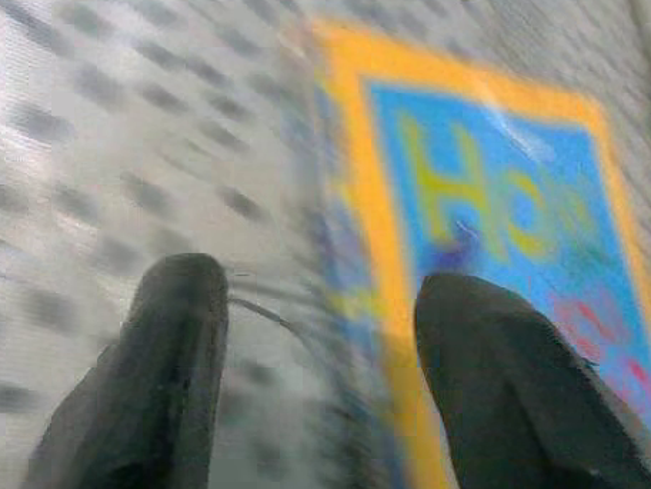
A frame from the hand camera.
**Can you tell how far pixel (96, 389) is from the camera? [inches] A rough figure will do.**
3 in

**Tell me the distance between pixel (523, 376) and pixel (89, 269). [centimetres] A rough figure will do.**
8 cm

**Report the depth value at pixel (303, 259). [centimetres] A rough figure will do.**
13 cm

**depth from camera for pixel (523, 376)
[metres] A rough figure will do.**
0.07 m

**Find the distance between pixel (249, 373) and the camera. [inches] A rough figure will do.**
5 in

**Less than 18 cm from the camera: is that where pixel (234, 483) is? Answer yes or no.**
yes

